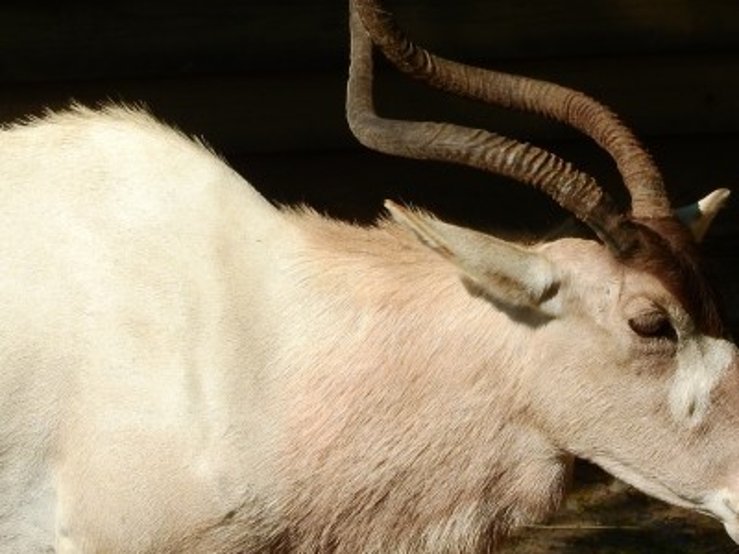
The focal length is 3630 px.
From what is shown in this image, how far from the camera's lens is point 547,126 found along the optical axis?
51.2 ft

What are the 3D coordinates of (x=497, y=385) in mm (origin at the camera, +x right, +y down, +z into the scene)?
(286, 241, 8092)

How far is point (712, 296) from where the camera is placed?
8114mm

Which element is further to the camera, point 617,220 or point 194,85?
point 194,85

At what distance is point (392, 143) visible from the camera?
8.11 meters

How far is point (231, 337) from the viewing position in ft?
26.3

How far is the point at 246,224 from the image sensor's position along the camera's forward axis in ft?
27.7

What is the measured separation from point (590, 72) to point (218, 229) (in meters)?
7.50

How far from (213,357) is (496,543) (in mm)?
842

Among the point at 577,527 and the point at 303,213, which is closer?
the point at 303,213

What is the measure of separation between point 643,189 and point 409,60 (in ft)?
2.14

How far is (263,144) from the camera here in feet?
50.6

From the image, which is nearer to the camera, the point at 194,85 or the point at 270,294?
the point at 270,294

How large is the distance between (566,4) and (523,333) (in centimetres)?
761

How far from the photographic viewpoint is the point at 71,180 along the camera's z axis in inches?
330

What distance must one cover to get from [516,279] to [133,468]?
917 millimetres

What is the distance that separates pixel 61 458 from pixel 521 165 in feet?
3.90

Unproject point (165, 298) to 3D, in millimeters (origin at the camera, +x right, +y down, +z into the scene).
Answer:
(-448, 47, 7988)

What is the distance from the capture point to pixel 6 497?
7.95m

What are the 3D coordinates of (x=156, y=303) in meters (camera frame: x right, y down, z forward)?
(-0.47, 0.06, 7.97)

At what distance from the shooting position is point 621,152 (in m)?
8.27
